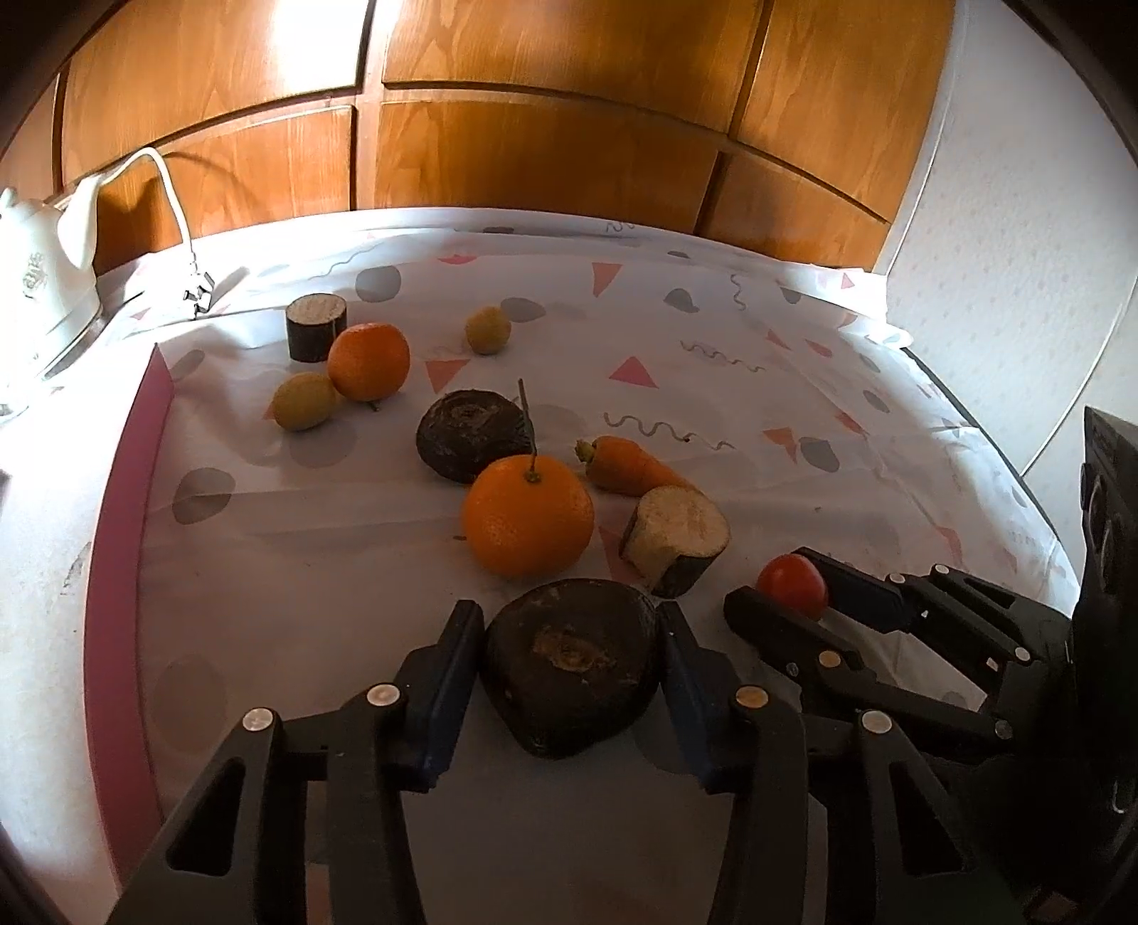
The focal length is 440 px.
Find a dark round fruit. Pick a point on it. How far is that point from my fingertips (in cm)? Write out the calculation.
Where the fingertips would meet: pixel (564, 610), depth ≈ 13.1 cm
Dark round fruit: pixel (471, 428), depth ≈ 15.5 cm
Forward = object depth − fingertip depth = 15.5 − 13.1 = 2.4 cm
Right of the fingertips ≈ -3.4 cm
Down from the fingertips ≈ -5.9 cm
Total distance = √(forward² + right² + down²) = √(2.4² + (-3.4)² + (-5.9)²) = 7.2 cm
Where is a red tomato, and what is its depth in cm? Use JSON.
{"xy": [791, 579], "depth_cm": 13.5}
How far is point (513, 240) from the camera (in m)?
0.35
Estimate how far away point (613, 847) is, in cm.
8.6
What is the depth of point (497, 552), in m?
0.13
